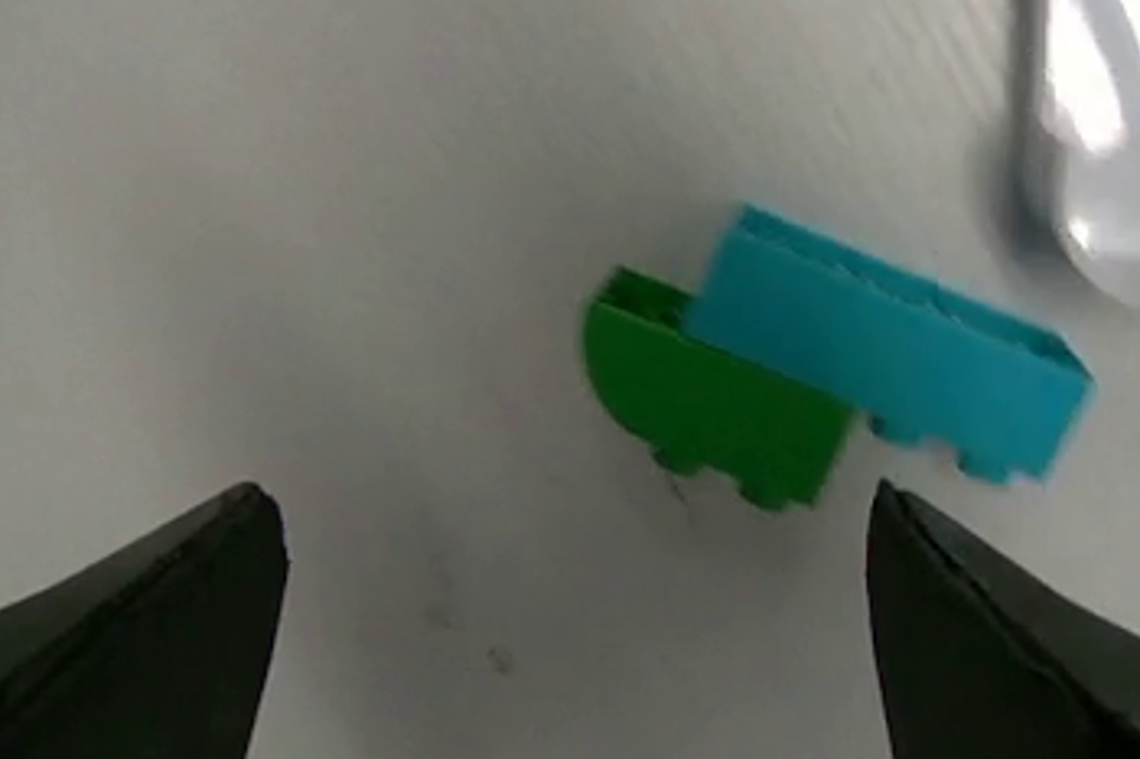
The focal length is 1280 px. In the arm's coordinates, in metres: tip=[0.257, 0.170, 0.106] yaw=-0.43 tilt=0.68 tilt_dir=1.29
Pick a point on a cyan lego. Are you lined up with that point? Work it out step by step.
Cyan lego: pixel (933, 363)
Going straight down, the gripper lands at: (636, 391)
Error right in the picture: about 0.048 m
Error up in the picture: about 0.006 m
Picture right, in the arm's axes = (cos(yaw), sin(yaw)) = (cos(-0.43), sin(-0.43)) = (0.909, -0.417)
Picture up, in the arm's axes = (-sin(yaw), cos(yaw)) = (0.417, 0.909)
Move = error right * picture right + error up * picture up = 0.048 * (0.909, -0.417) + 0.006 * (0.417, 0.909) = (0.046, -0.015) m
New position = tip + move = (0.257, 0.170) + (0.046, -0.015) = (0.303, 0.155) m
Length of the move = sqrt(0.046^2 + (-0.015)^2) = 0.048 m
Lined up (within 0.02 m)? 0.048 >= 0.02, so no
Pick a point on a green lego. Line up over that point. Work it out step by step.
Green lego: pixel (695, 402)
Going straight down, the gripper lands at: (636, 391)
Error right in the picture: about 0.009 m
Error up in the picture: about -0.001 m
Picture right, in the arm's axes = (cos(yaw), sin(yaw)) = (cos(-0.43), sin(-0.43)) = (0.909, -0.417)
Picture up, in the arm's axes = (-sin(yaw), cos(yaw)) = (0.417, 0.909)
Move = error right * picture right + error up * picture up = 0.009 * (0.909, -0.417) + (-0.001) * (0.417, 0.909) = (0.008, -0.005) m
New position = tip + move = (0.257, 0.170) + (0.008, -0.005) = (0.265, 0.165) m
Length of the move = sqrt(0.008^2 + (-0.005)^2) = 0.009 m
Already lined up (within 0.02 m)? 0.009 < 0.02, so yes
